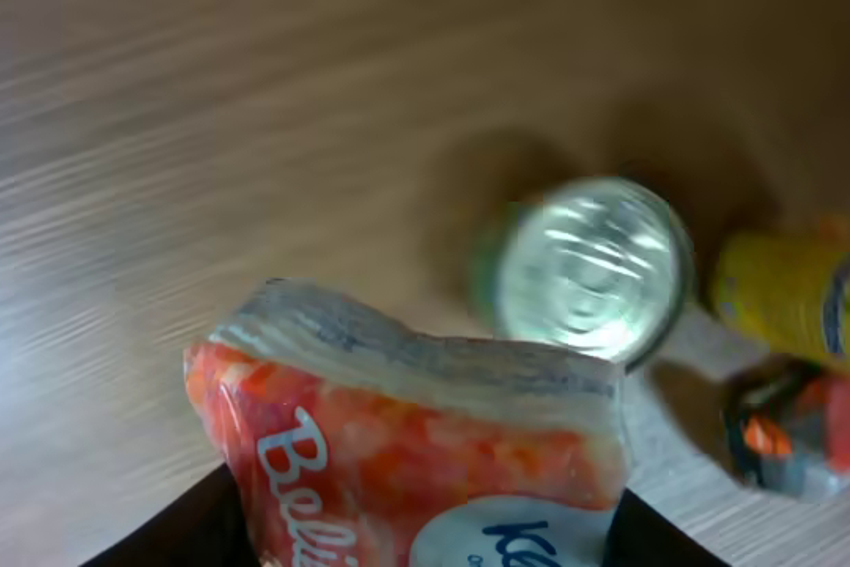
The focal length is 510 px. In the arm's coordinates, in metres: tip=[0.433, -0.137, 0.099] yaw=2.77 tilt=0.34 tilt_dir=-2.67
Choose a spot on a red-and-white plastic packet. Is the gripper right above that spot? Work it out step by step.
Red-and-white plastic packet: pixel (417, 441)
Spot straight below the gripper: (349, 319)
Error right in the picture ≈ -0.005 m, ignoring height (the point only appears right of the landing spot because of the viewpoint)
Error up in the picture ≈ 0.019 m, ignoring height (the point only appears below the landing spot because of the viewpoint)
Picture right, in the arm's axes = (cos(yaw), sin(yaw)) = (cos(2.77), sin(2.77)) = (-0.932, 0.363)
Picture up, in the arm's axes = (-sin(yaw), cos(yaw)) = (-0.363, -0.932)
Move = error right × picture right + error up × picture up = -0.005 × (-0.932, 0.363) + 0.019 × (-0.363, -0.932) = (-0.002, -0.020) m
Goal = tip + move = (0.433, -0.137) + (-0.002, -0.020) = (0.431, -0.157) m
Distance to move = √((-0.002)² + (-0.020)²) = 0.02010 m
Lined up (within 0.02 m)? 0.02010 ≥ 0.02, so no
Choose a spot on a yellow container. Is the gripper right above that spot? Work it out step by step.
Yellow container: pixel (825, 300)
Spot straight below the gripper: (349, 319)
Error right in the picture ≈ 0.155 m
Error up in the picture ≈ 0.015 m
Picture right, in the arm's axes = (cos(yaw), sin(yaw)) = (cos(2.77), sin(2.77)) = (-0.932, 0.363)
Picture up, in the arm's axes = (-sin(yaw), cos(yaw)) = (-0.363, -0.932)
Move = error right × picture right + error up × picture up = 0.155 × (-0.932, 0.363) + 0.015 × (-0.363, -0.932) = (-0.150, 0.042) m
Goal = tip + move = (0.433, -0.137) + (-0.150, 0.042) = (0.283, -0.095) m
Distance to move = √((-0.150)² + 0.042²) = 0.156 m
Lined up (within 0.02 m)? 0.156 ≥ 0.02, so no
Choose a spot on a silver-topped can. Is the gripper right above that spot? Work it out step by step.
Silver-topped can: pixel (591, 271)
Spot straight below the gripper: (349, 319)
Error right in the picture ≈ 0.085 m
Error up in the picture ≈ 0.022 m
Picture right, in the arm's axes = (cos(yaw), sin(yaw)) = (cos(2.77), sin(2.77)) = (-0.932, 0.363)
Picture up, in the arm's axes = (-sin(yaw), cos(yaw)) = (-0.363, -0.932)
Move = error right × picture right + error up × picture up = 0.085 × (-0.932, 0.363) + 0.022 × (-0.363, -0.932) = (-0.087, 0.010) m
Goal = tip + move = (0.433, -0.137) + (-0.087, 0.010) = (0.346, -0.127) m
Distance to move = √((-0.087)² + 0.010²) = 0.088 m
Lined up (within 0.02 m)? 0.088 ≥ 0.02, so no
